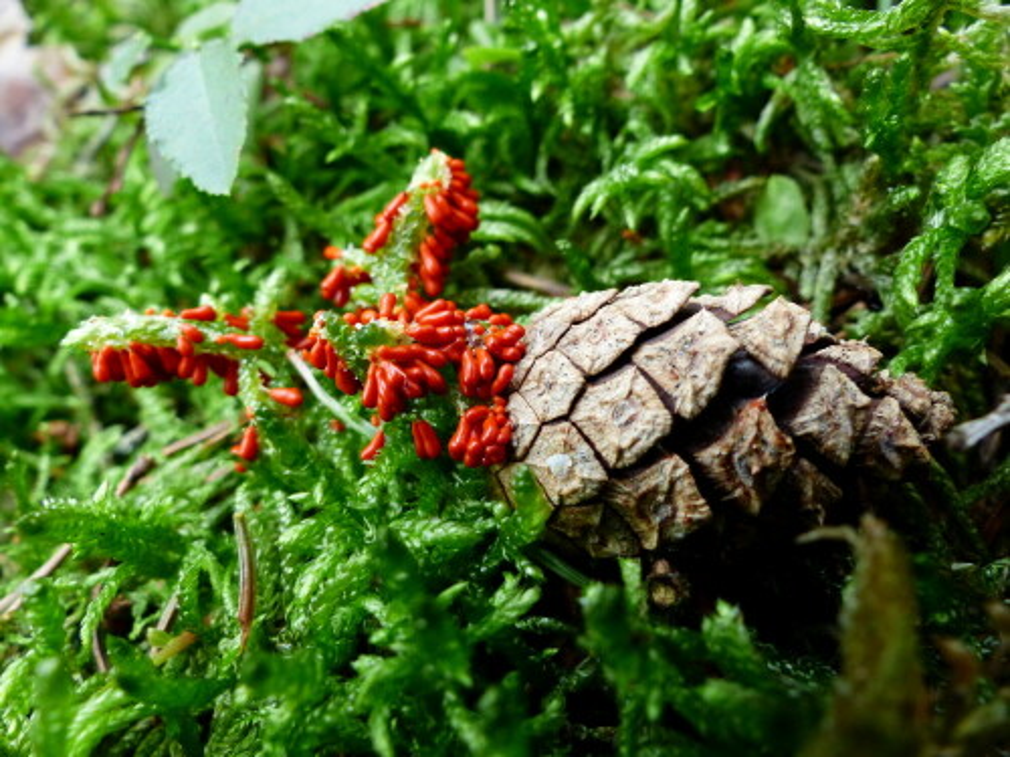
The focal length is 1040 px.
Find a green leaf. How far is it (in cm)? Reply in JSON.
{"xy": [200, 116], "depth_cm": 11.7}
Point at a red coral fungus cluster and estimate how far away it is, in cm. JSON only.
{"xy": [390, 319], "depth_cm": 10.0}
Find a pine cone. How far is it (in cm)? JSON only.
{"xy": [701, 414], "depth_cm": 8.8}
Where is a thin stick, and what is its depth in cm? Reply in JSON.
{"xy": [245, 576], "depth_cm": 10.1}
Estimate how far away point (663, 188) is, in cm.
11.4
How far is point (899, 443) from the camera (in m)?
0.086
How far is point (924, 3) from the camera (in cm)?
9.8
